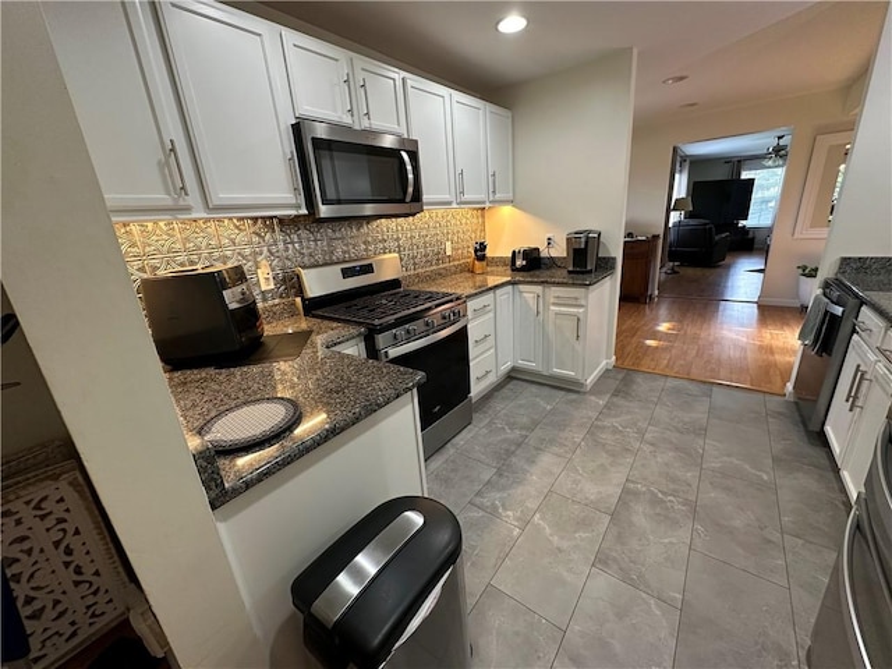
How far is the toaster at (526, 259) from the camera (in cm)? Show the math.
Endpoints: (510, 259), (541, 259)
Actual span ~ 26.2 cm
Apparent span = 541 - 510 = 31 px
Focal length ~ 370 px
Distance from the camera = focal length * actual span / apparent span = 370 * 26.2 / 31 = 312.7 cm
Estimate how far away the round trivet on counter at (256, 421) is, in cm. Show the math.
Endpoints: (204, 441), (300, 407)
Actual span ~ 24.5 cm
Apparent span = sqrt((300 - 204)**2 + (441 - 407)**2) = 102 px
Distance from the camera = focal length * actual span / apparent span = 370 * 24.5 / 102 = 88.9 cm
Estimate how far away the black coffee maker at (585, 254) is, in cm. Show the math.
Endpoints: (583, 229), (583, 273)
Actual span ~ 33.5 cm
Apparent span = 273 - 229 = 44 px
Distance from the camera = focal length * actual span / apparent span = 370 * 33.5 / 44 = 281.7 cm
